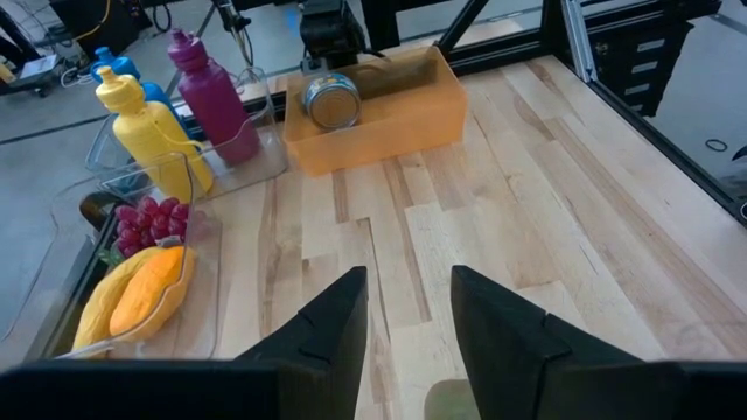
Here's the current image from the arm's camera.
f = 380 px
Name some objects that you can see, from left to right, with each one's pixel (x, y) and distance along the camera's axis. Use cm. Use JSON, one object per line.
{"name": "clear plastic bin", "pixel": [46, 324], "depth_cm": 43.6}
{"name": "yellow banana", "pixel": [95, 319], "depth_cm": 39.4}
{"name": "clear plastic bin", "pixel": [106, 153], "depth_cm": 52.7}
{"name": "blue bottle", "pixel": [124, 64], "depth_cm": 50.8}
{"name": "red grape bunch", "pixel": [139, 228], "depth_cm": 47.5}
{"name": "yellow bottle", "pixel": [148, 131], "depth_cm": 46.8}
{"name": "orange vegetable", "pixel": [156, 291], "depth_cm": 39.6}
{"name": "purple bottle", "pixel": [206, 86], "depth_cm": 51.8}
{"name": "orange bin", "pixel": [412, 100], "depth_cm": 62.8}

